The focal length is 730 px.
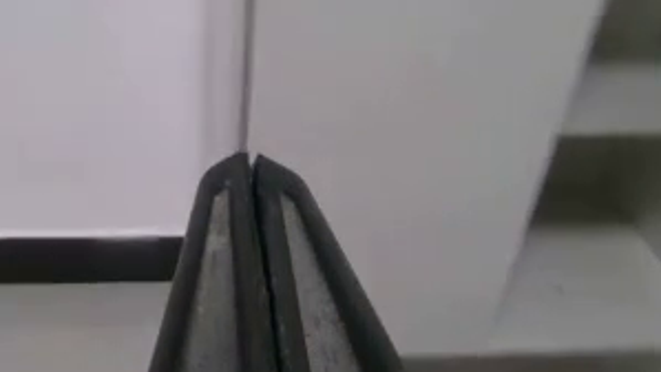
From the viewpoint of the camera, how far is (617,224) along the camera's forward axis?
2.813ft

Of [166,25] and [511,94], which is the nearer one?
[511,94]

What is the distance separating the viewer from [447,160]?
0.563 meters

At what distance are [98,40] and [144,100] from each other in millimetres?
80

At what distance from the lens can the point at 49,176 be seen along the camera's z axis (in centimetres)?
75.8

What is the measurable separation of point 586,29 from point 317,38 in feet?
0.603

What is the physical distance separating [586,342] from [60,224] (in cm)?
56.5

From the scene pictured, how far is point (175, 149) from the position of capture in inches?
30.47

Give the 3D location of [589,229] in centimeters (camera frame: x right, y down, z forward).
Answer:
(27.4, 4.8, 84.7)

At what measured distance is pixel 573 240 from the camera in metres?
0.831

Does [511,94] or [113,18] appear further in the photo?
[113,18]

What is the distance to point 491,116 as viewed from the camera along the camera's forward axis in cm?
54.9

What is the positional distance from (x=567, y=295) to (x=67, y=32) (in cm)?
56.7

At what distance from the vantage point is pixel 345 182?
551mm

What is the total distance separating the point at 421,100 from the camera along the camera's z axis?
0.528 m

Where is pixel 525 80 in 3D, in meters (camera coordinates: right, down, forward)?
(0.131, -0.073, 0.538)

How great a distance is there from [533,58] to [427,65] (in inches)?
2.93

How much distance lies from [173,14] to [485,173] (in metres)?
0.336

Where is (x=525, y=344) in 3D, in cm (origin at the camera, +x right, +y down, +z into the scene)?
(17.8, 15.0, 71.9)

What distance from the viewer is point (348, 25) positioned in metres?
0.481

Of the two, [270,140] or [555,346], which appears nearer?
[270,140]
